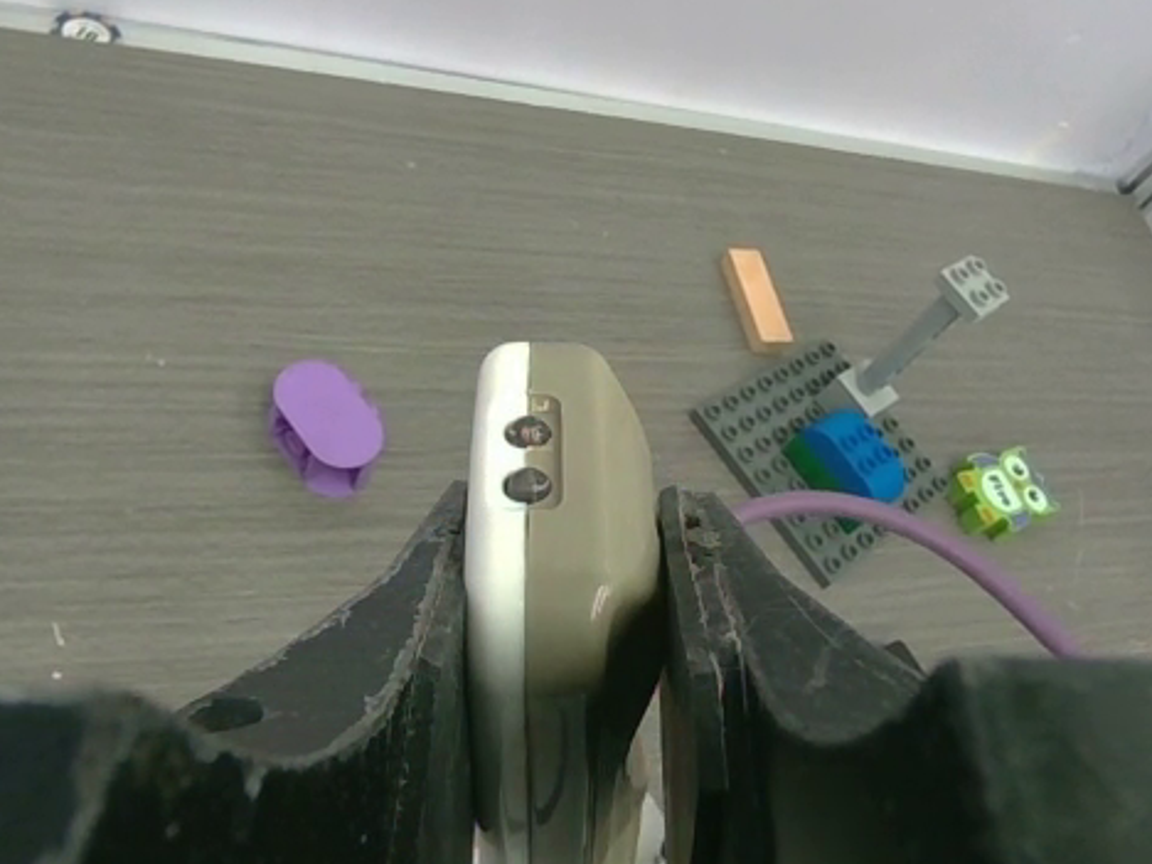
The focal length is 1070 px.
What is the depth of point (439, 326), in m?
0.61
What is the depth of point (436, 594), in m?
0.10
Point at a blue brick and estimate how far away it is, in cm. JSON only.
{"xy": [843, 454], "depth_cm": 60.2}
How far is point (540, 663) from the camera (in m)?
0.10
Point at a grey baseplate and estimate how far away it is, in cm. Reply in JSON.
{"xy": [749, 417], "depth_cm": 64.4}
